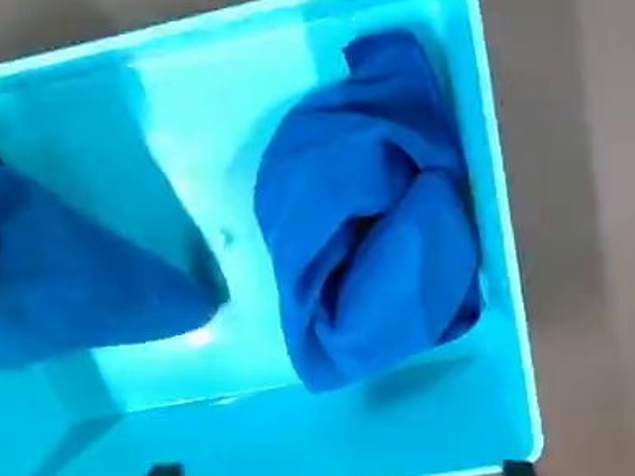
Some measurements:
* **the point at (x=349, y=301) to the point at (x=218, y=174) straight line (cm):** 11
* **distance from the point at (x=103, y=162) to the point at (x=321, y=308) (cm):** 16
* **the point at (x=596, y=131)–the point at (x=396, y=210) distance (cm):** 13
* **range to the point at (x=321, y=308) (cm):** 34
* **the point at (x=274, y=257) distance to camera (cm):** 33
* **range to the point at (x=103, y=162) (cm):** 39
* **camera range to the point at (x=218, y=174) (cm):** 38
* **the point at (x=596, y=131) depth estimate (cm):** 35
